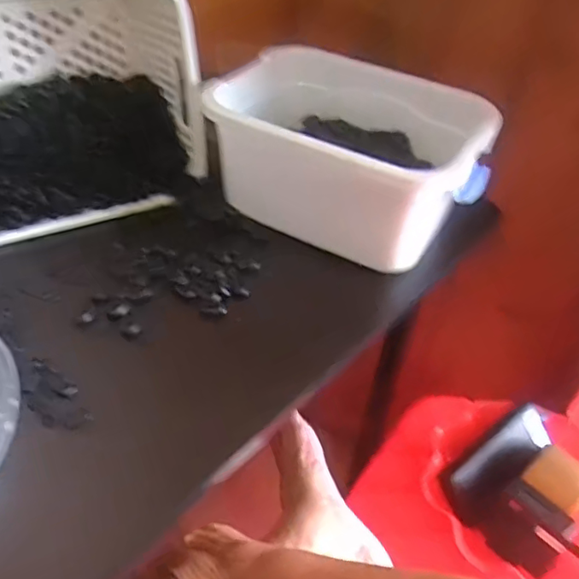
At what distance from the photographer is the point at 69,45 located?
0.58 metres

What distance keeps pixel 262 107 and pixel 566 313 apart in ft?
1.62

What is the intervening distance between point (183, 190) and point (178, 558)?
347 mm

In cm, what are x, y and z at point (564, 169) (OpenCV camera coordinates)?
(34.1, -14.9, 70.6)

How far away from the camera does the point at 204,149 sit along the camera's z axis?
23.24 inches

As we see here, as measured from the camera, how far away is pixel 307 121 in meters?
0.65

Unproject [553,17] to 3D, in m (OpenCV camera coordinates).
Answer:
(0.296, -0.305, 0.640)

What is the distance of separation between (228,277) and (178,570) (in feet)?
0.81

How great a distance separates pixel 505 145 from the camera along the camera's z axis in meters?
0.77

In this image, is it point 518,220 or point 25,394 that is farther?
point 518,220

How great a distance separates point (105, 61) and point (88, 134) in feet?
0.30

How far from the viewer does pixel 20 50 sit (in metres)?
0.56

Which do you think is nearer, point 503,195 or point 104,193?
point 104,193

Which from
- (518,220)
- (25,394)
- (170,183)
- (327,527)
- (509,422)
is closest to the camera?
(25,394)

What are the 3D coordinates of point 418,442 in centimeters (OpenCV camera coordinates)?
(16.4, 19.5, 72.7)

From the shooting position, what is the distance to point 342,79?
61.1 centimetres

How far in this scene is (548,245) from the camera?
759 millimetres

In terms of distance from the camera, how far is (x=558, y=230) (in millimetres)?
738

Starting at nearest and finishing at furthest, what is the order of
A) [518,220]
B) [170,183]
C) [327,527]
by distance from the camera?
[327,527] → [170,183] → [518,220]

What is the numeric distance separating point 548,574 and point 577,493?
89mm

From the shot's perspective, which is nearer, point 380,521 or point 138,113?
point 138,113

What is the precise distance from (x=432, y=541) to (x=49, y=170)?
59.2 centimetres

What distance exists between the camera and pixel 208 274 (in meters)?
0.53
